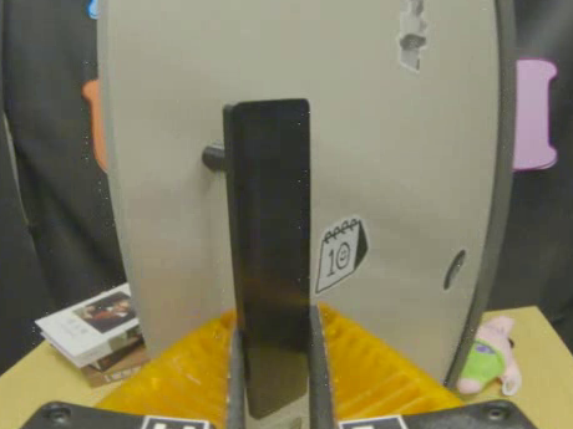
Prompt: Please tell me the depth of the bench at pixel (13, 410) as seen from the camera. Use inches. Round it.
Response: 22 in

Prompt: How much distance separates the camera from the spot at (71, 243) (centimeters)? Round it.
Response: 102 cm

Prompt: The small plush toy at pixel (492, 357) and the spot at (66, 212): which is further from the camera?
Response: the spot at (66, 212)

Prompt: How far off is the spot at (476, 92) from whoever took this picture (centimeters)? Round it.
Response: 30 cm

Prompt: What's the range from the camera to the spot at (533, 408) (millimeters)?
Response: 545 mm

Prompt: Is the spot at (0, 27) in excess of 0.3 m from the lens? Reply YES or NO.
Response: YES

